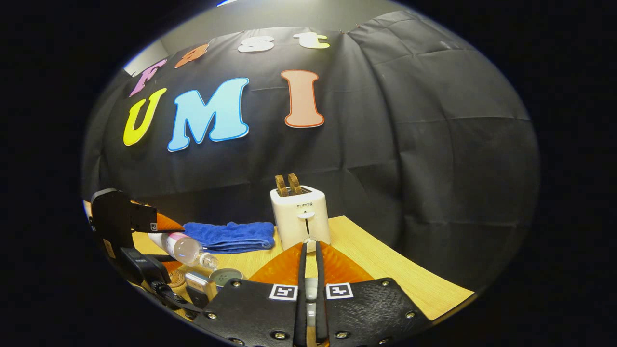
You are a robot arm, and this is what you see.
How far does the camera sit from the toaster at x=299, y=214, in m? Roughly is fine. About 0.31 metres.
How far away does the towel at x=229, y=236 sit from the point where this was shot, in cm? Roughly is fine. That's 38 centimetres.
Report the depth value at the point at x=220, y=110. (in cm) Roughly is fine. Roughly 46 centimetres.
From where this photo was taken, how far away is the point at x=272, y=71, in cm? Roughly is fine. Approximately 51 centimetres.
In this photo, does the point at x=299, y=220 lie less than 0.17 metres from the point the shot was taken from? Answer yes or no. no
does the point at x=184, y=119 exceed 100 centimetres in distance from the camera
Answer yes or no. no
